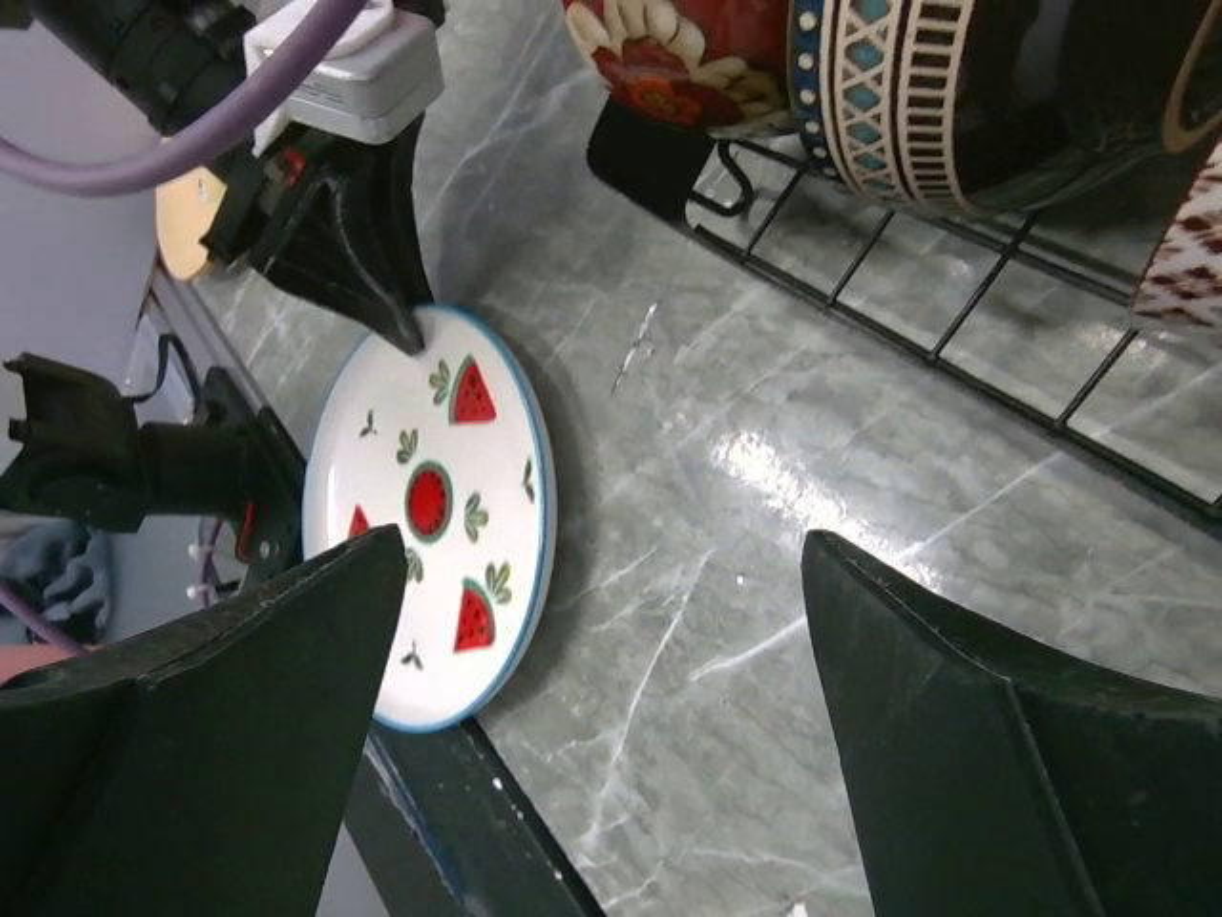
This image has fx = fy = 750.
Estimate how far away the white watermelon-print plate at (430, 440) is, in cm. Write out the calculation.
Actual span ≈ 20.1 cm
Edges: (428, 306), (428, 730)
Apparent span = 730 − 306 = 424 px
Distance = focal length × actual span / apparent span = 750 × 20.1 / 424 = 35.6 cm
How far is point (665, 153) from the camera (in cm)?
23.1
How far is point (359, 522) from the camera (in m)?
0.420
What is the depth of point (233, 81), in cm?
28.4
